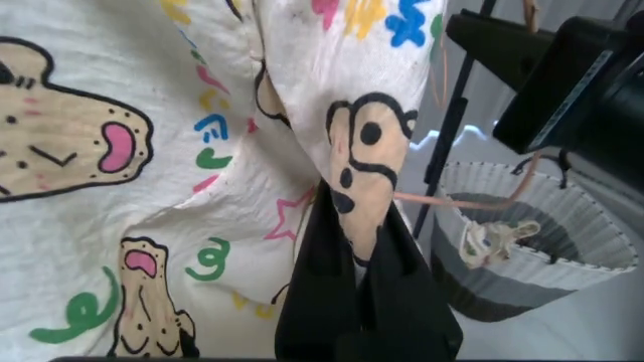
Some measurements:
Could you estimate how far the surface at column 441, row 210 is from the camera?
about 38.6 inches
Quick sanity check: the surface at column 447, row 171 more than 20 inches out from the camera?
yes
Report the point-to-point distance between the surface at column 453, row 272 and the surface at column 441, row 233.
about 5.1 inches
how far behind the surface at column 488, row 225, depth-wise, is the surface at column 453, row 272?
about 9.1 inches
Figure out whether the surface at column 441, row 233 or the surface at column 479, row 128 is nearer the camera.
the surface at column 441, row 233
What depth would a depth sensor at the camera report for the surface at column 470, row 150?
about 67.0 inches
